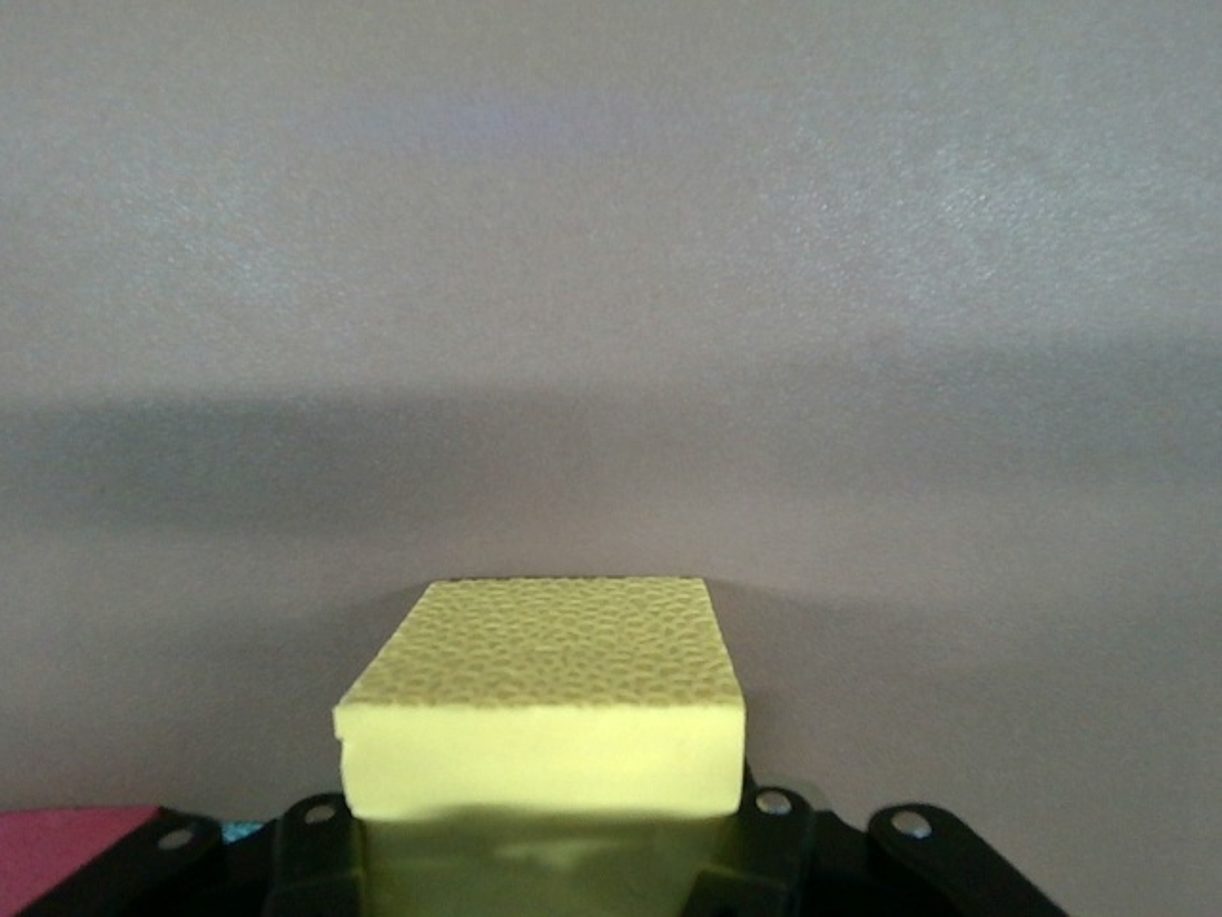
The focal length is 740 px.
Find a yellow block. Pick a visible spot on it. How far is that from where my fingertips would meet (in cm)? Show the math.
Where the fingertips would meet: pixel (567, 730), depth ≈ 16.4 cm
Yellow block: pixel (520, 696), depth ≈ 10.5 cm
Ahead = object depth - fingertip depth = 10.5 - 16.4 = -5.9 cm
Right of the fingertips ≈ -0.3 cm
Down from the fingertips ≈ -2.6 cm
Distance = √(ahead² + right² + down²) = √((-5.9)² + (-0.3)² + (-2.6)²) = 6.5 cm
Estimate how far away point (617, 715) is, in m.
0.101
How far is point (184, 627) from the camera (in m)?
0.166
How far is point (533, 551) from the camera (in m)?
0.159
